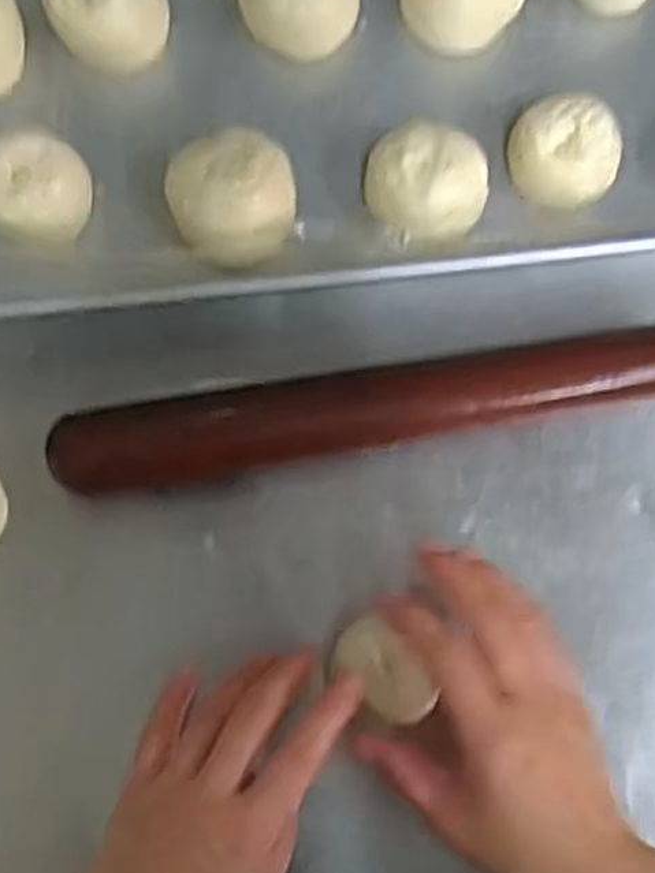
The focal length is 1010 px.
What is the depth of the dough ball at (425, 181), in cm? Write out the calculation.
Edge pixels: (363, 181), (489, 181)
True size ≈ 6.5 cm
Apparent size = 489 - 363 = 126 px
Depth = focal length · true size / apparent size = 1010 · 6.5 / 126 = 52.1 cm
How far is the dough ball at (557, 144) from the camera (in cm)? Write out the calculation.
Edge pixels: (505, 151), (622, 151)
True size ≈ 6.1 cm
Apparent size = 622 - 505 = 117 px
Depth = focal length · true size / apparent size = 1010 · 6.1 / 117 = 52.7 cm
